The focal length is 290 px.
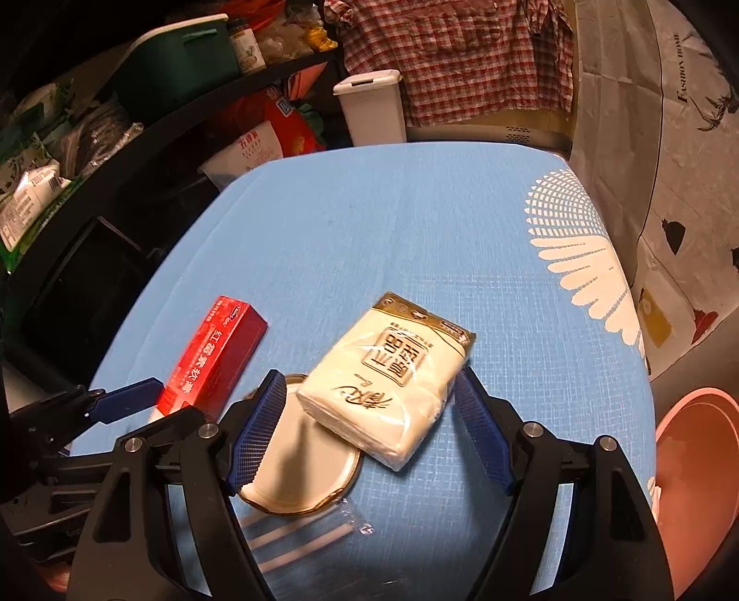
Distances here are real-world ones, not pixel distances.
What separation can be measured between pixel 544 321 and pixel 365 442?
0.402 ft

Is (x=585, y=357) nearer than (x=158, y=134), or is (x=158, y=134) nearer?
(x=585, y=357)

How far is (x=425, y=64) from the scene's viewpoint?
69.4 cm

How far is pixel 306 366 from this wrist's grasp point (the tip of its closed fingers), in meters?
0.051

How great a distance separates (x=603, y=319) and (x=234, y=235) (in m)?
0.332

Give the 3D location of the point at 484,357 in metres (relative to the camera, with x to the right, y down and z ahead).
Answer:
(0.062, 0.029, 0.143)

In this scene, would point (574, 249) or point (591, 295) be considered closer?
point (591, 295)

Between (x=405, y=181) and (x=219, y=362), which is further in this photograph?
(x=405, y=181)

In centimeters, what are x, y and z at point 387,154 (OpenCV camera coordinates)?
(2.2, -18.2, 31.4)

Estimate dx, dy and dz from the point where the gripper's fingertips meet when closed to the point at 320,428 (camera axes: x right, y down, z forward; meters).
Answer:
(-0.027, 0.029, 0.007)

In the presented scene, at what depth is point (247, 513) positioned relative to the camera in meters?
0.111

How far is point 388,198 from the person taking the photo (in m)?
0.252

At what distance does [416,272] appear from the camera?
190 millimetres

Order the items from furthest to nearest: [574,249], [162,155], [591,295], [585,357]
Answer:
1. [162,155]
2. [574,249]
3. [591,295]
4. [585,357]

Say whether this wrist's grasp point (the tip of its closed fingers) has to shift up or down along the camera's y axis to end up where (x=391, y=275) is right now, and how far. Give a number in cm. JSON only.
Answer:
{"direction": "up", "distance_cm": 5.6}

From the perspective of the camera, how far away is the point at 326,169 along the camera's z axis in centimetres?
31.7

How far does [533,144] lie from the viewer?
87.5 centimetres

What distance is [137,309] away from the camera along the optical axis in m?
0.241

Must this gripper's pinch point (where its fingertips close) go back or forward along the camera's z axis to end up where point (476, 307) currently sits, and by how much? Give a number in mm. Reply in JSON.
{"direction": "forward", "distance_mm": 34}

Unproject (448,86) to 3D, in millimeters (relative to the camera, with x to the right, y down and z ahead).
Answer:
(272, -747, 739)

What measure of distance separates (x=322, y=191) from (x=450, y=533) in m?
0.306

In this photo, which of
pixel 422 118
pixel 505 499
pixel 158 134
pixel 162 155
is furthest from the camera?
pixel 422 118

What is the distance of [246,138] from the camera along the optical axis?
18.87 inches

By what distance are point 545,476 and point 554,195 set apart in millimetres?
256

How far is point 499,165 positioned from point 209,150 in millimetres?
529

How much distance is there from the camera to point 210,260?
0.254m

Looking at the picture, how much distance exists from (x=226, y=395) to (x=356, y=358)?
94 millimetres
